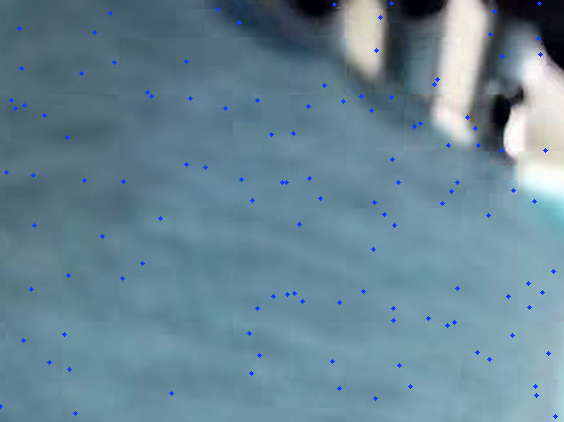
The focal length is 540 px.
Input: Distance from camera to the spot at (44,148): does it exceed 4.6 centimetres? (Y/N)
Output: Y
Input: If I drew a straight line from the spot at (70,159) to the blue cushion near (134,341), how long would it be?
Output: 3.0 centimetres
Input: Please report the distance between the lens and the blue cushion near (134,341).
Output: 6.0 centimetres
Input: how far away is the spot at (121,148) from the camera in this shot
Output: 8.3 centimetres
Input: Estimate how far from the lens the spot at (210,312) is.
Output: 6.5 centimetres
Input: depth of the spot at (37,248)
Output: 6.3 centimetres
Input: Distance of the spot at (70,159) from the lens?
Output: 7.8 centimetres
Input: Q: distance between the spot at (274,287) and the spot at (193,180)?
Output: 2.1 centimetres
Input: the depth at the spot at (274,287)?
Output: 7.0 centimetres
